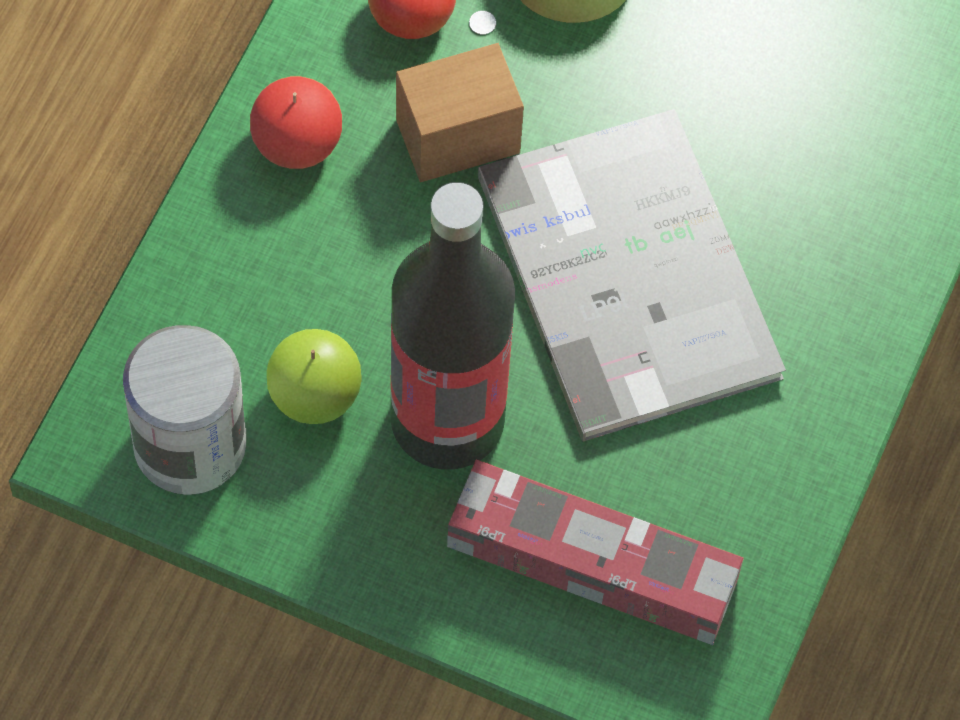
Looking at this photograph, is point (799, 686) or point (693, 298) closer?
point (693, 298)

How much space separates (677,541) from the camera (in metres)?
2.181

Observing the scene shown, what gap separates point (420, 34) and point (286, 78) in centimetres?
10.6

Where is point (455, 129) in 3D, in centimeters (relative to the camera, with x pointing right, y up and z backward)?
(-1.6, 15.4, -227.9)

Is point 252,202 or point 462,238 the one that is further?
point 252,202

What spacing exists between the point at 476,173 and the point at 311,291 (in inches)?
5.68

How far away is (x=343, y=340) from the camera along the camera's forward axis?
223.1 cm

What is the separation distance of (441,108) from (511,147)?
7.2 cm

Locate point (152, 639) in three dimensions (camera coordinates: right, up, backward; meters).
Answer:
(-0.272, -0.232, -2.831)

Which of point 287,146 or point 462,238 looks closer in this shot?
point 462,238

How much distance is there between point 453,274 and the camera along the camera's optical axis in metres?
2.031

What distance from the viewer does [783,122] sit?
7.739ft

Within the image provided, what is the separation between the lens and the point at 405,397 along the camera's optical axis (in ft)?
7.112

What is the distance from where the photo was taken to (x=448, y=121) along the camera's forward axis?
2.277 metres

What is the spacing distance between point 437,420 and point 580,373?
0.131 metres

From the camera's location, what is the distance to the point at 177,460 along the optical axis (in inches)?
85.56

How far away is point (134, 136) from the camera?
3033 millimetres
